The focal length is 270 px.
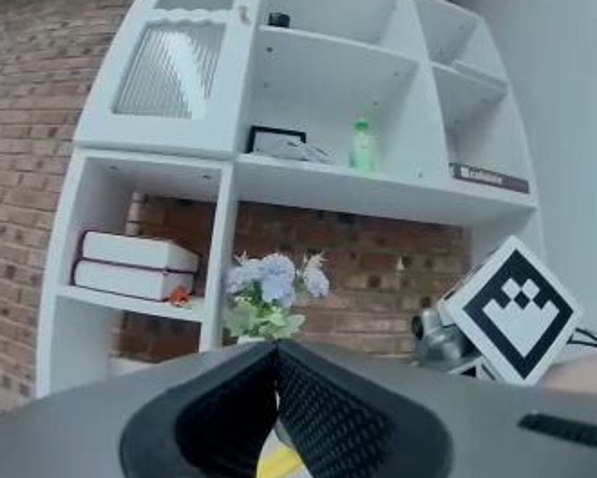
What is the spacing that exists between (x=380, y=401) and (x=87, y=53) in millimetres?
1250

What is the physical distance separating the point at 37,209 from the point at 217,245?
2.325 feet

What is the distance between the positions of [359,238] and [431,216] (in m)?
0.21

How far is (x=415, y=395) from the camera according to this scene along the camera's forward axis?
70mm

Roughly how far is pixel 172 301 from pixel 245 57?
461 mm

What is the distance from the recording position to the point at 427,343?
6.76 inches

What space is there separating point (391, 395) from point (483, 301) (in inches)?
3.95

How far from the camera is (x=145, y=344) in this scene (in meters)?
0.64

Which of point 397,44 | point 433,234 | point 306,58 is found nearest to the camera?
point 306,58

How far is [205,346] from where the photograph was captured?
15.09 inches

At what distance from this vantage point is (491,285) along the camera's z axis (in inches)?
5.43

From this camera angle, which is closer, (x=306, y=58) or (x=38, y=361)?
(x=38, y=361)

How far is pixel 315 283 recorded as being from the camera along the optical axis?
1.542ft

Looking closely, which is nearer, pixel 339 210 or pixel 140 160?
pixel 140 160

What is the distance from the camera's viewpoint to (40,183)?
0.63 meters

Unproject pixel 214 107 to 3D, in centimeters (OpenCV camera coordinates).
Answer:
(-14.1, -22.3, 41.7)

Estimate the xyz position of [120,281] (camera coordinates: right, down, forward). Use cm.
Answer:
(-29.9, 7.8, 40.7)

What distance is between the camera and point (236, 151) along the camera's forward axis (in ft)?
1.40

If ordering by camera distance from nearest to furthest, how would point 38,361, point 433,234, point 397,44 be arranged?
point 38,361 → point 397,44 → point 433,234

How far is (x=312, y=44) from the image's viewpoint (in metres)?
0.52

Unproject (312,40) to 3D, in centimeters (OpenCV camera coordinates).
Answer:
(3.8, -43.4, 51.2)

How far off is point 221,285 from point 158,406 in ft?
1.22
